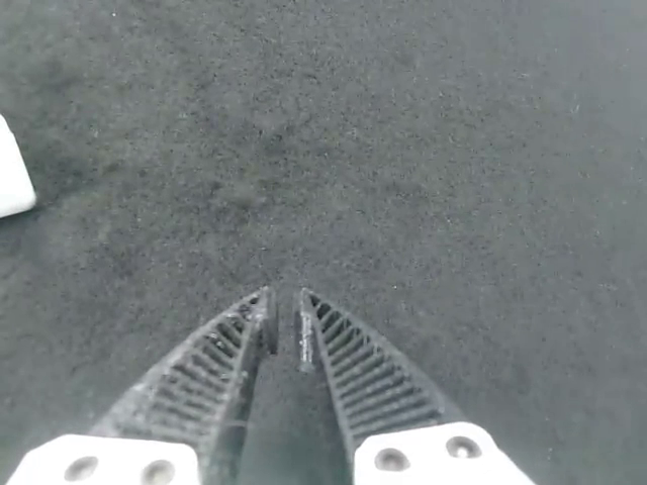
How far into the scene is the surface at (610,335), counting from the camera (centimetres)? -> 19.9
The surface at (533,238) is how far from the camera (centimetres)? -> 20.8
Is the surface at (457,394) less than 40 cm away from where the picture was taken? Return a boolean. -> true
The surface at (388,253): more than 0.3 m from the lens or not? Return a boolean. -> false
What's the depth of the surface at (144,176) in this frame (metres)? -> 0.173
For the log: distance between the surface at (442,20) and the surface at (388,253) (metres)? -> 0.141
